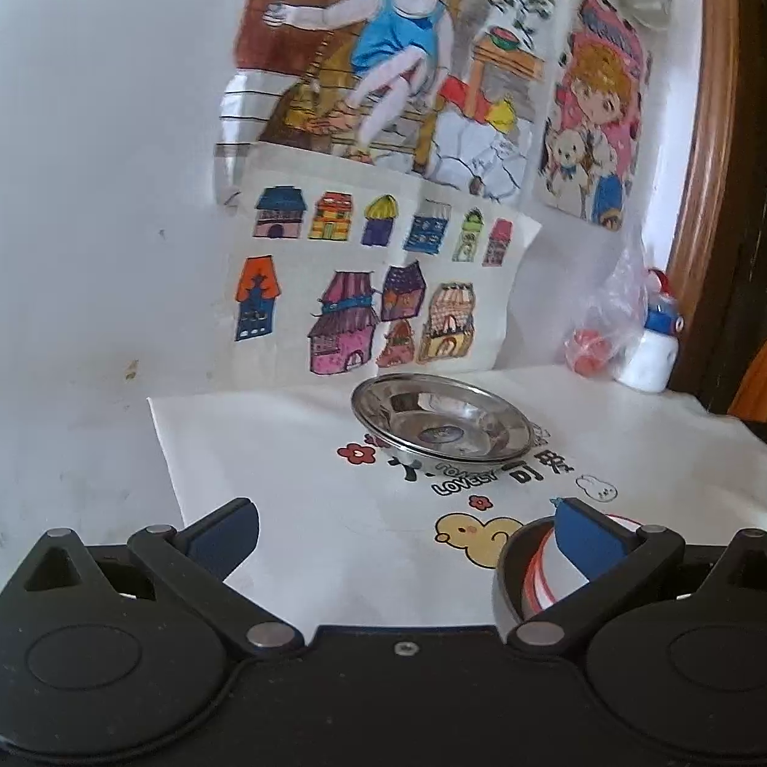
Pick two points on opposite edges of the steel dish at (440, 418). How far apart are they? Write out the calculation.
True size ~ 15.3 cm
Opposite edges: (351, 406), (532, 443)
Size in the image = sqrt((532 - 351)**2 + (443 - 406)**2) = 185 px
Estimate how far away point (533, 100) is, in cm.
47.2
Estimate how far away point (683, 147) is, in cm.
62.8
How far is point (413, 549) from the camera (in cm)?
28.0
